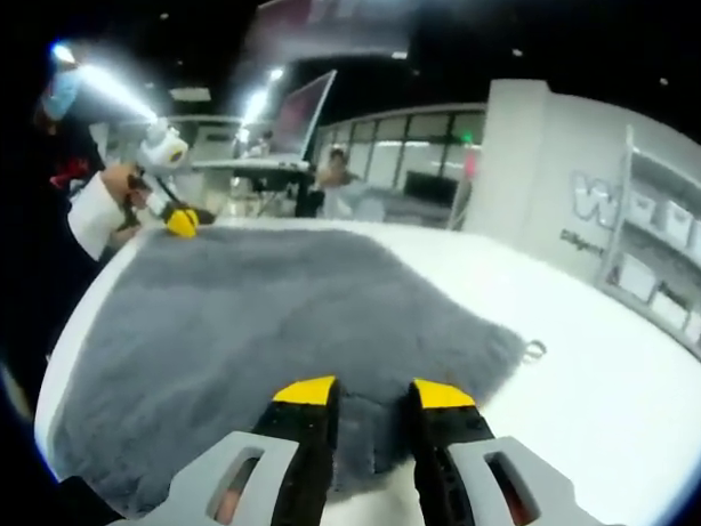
Operator: Work out whether pixel (416, 309) or pixel (204, 96) is the more distant one.
Robot: pixel (204, 96)
Operator: Depth of pixel (403, 412) from the viewer?
Robot: roughly 4.2 inches
Operator: Distance of pixel (285, 140) from the lens?
Robot: roughly 22.8 inches
Operator: camera to pixel (184, 300) distance pls
Robot: roughly 6.3 inches
